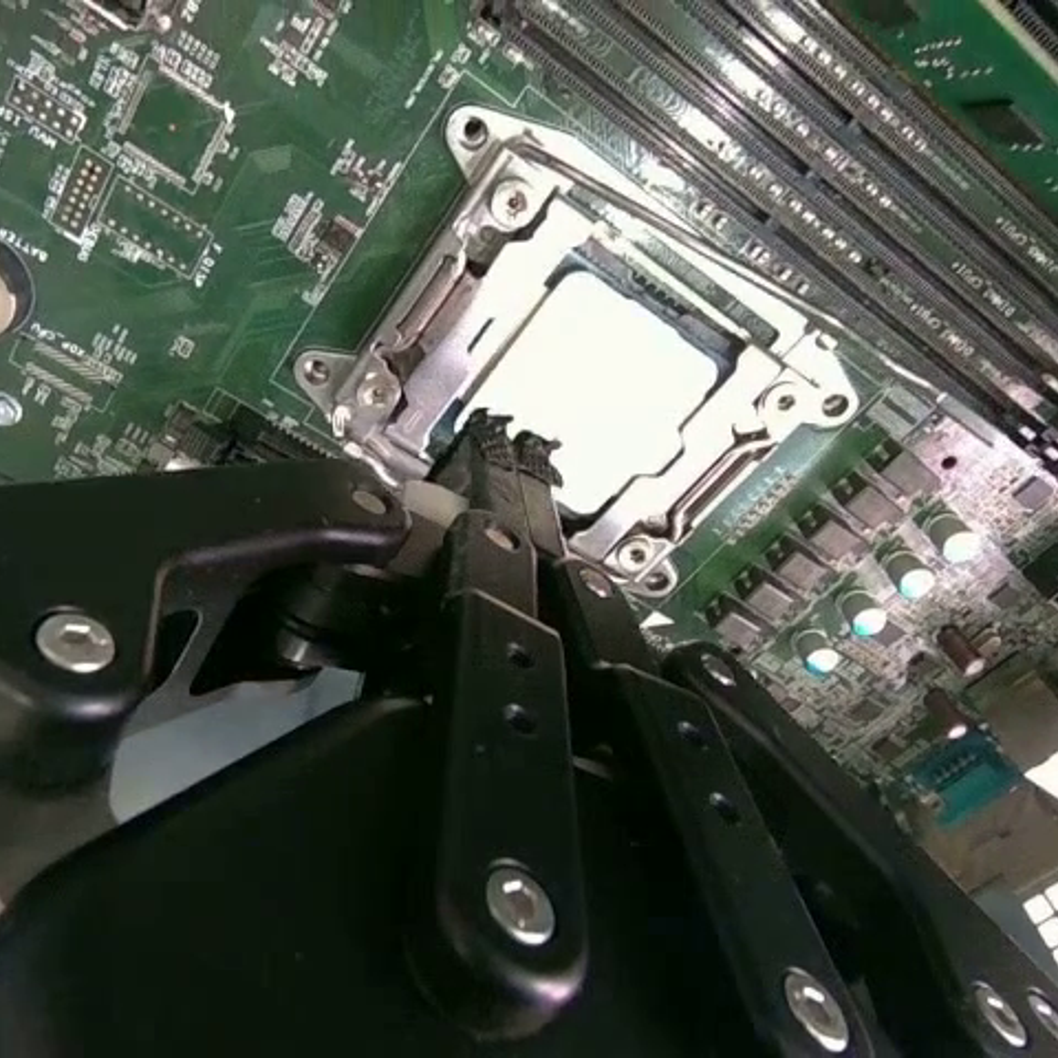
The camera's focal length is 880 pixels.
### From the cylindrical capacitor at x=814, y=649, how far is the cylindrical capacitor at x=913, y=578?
around 2.8 cm

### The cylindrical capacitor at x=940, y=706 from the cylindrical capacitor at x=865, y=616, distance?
around 4.3 cm

